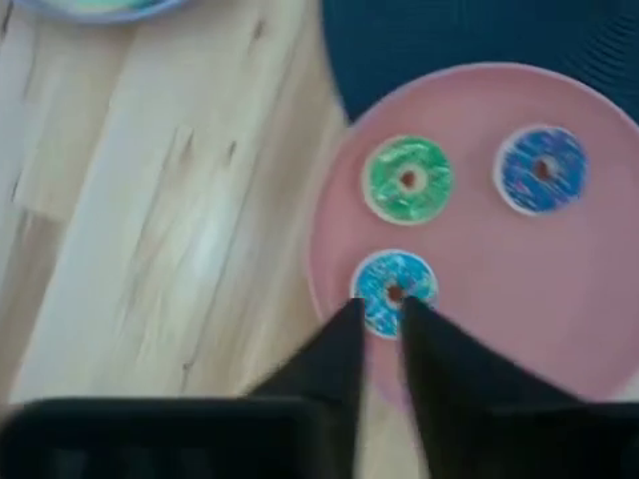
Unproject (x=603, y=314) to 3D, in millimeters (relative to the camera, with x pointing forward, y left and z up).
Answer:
(230, -160, -42)

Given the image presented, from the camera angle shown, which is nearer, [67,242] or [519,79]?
[519,79]

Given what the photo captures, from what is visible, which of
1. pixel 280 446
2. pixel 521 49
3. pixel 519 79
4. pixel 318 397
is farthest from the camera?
pixel 521 49

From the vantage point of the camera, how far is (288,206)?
0.261 m

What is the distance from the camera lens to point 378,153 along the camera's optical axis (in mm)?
233

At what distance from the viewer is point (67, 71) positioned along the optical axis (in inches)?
10.78

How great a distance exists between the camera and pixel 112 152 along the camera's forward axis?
0.885 ft

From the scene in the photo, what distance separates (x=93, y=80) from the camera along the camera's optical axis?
0.272m

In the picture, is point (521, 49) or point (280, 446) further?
point (521, 49)

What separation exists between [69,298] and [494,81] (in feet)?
0.904

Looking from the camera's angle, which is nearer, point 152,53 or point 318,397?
point 318,397

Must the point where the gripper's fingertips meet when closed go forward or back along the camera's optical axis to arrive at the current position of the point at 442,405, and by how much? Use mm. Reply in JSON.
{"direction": "back", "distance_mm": 37}

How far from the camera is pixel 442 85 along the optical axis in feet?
0.743

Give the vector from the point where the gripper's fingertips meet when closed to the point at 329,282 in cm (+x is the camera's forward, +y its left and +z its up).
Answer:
(13.1, 1.1, -0.4)

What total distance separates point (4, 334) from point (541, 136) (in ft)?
1.092

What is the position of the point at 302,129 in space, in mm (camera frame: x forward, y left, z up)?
(262, 10, 66)

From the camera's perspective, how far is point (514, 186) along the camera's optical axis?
0.229 metres

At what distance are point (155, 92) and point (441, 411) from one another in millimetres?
261

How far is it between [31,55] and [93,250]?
0.418 feet

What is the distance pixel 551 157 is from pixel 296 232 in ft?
0.490

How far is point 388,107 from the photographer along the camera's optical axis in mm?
227

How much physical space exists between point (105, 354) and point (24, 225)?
93mm

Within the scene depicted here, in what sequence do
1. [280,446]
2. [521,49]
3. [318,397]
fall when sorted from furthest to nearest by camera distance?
[521,49]
[318,397]
[280,446]

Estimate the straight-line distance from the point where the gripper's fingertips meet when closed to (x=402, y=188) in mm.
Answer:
135

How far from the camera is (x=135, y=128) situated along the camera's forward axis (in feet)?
0.884

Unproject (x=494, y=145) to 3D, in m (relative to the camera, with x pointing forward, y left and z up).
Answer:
(0.239, -0.100, 0.053)

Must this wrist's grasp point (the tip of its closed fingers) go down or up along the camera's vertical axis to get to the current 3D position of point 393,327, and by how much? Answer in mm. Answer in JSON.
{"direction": "down", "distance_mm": 28}
